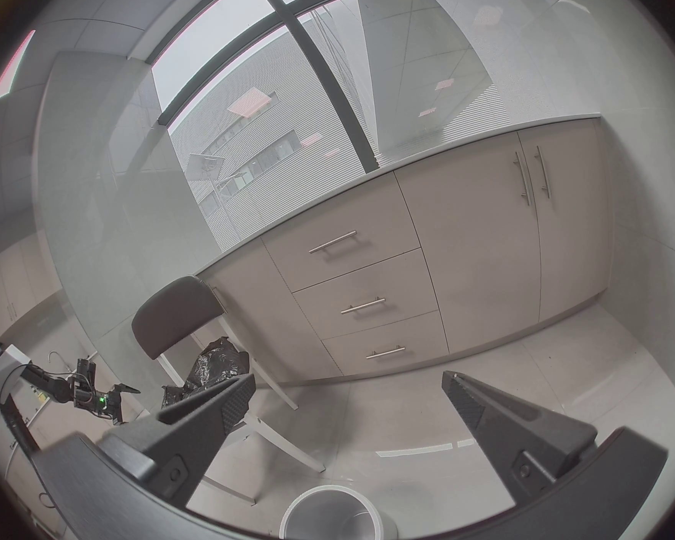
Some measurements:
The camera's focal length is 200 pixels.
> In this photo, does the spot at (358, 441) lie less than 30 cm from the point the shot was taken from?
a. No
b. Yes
a
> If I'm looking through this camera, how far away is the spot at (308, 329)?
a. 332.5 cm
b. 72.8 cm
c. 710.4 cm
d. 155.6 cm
b
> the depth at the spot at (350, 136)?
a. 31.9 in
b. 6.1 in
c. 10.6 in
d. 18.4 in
a
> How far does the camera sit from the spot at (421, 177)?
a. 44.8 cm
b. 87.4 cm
a
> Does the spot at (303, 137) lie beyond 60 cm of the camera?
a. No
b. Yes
b
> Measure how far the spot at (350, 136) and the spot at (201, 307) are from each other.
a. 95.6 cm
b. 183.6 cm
a
